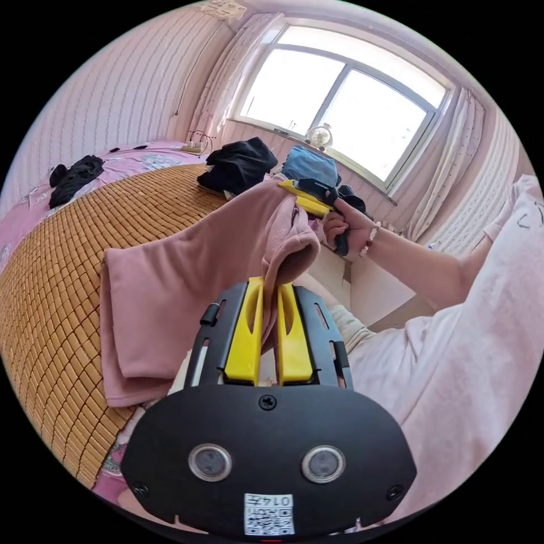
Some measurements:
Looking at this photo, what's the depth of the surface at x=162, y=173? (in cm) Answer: 60.6 centimetres
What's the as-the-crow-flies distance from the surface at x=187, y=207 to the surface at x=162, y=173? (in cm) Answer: 41.5 centimetres
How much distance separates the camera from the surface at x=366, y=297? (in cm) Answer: 117.0 centimetres
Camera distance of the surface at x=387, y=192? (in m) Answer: 1.281 metres
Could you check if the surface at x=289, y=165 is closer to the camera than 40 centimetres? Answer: Nope
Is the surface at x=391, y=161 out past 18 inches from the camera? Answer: Yep
